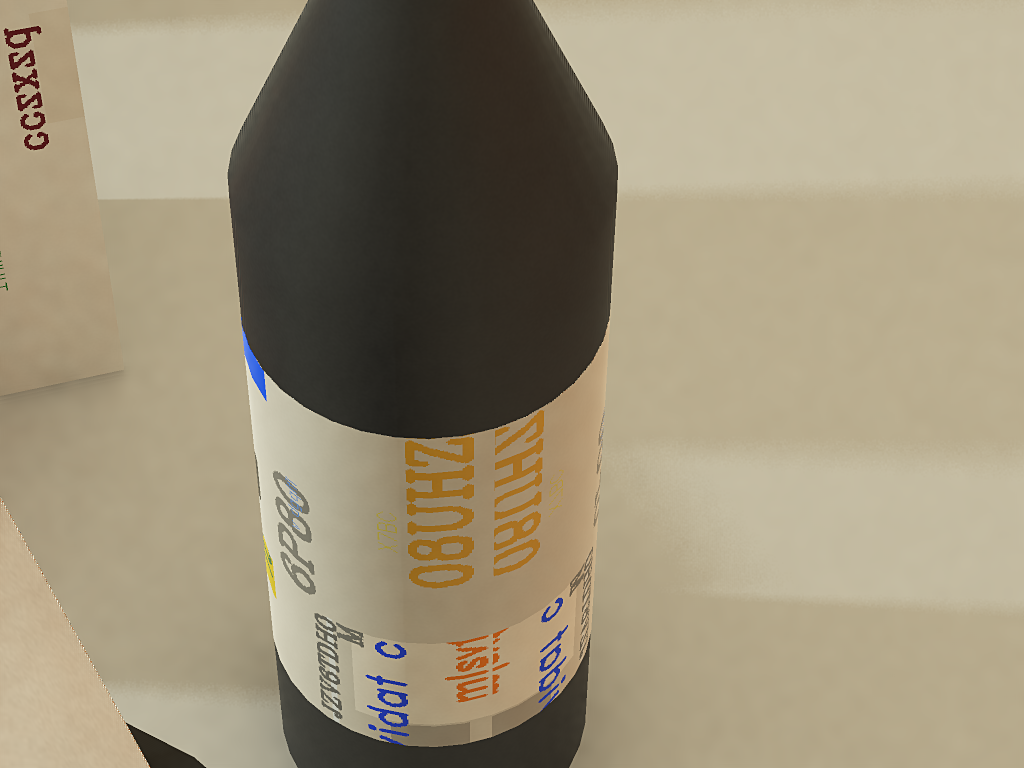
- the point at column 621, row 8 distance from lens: 81.0 centimeters
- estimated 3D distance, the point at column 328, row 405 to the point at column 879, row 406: 24.6 centimeters
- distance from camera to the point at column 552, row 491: 52.7 centimeters
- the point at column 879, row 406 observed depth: 70.2 centimeters
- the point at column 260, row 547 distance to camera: 66.8 centimeters
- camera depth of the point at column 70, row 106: 63.1 centimeters
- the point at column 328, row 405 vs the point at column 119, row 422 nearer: the point at column 328, row 405
